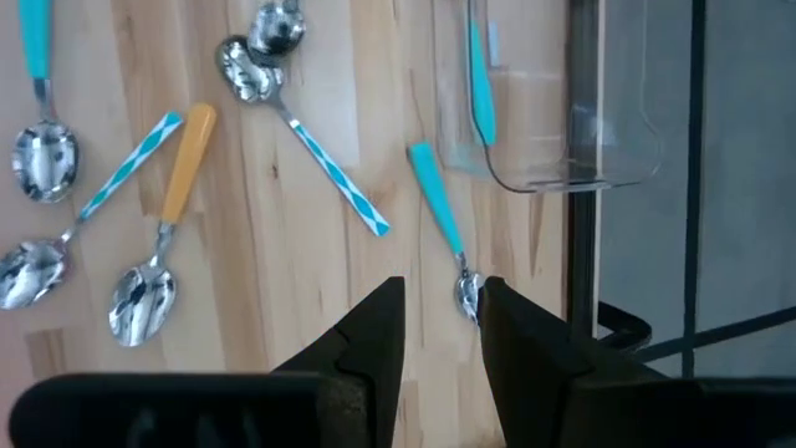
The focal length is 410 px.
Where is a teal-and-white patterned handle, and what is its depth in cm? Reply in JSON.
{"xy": [169, 123], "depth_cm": 30.1}
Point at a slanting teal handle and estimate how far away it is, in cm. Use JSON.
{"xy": [421, 153], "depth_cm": 36.4}
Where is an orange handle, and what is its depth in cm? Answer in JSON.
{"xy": [200, 125], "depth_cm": 31.0}
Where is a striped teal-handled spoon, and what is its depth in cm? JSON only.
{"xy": [34, 263], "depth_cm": 28.1}
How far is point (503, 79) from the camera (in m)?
0.392
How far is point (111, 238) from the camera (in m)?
0.306
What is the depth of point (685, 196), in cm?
166.7
